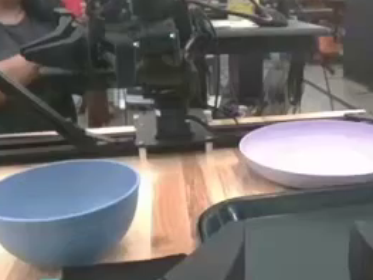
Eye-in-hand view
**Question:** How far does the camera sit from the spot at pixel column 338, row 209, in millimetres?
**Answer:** Looks like 534 mm.

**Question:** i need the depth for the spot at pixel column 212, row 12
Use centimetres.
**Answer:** 147.3 cm from the camera.

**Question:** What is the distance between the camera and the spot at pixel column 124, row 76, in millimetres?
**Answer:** Its depth is about 581 mm.

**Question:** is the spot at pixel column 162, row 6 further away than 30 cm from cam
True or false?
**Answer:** true

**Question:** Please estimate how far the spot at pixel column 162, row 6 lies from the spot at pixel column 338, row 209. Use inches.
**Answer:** approx 14.1 in

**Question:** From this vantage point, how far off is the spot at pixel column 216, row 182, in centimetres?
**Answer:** Looks like 65.2 cm.

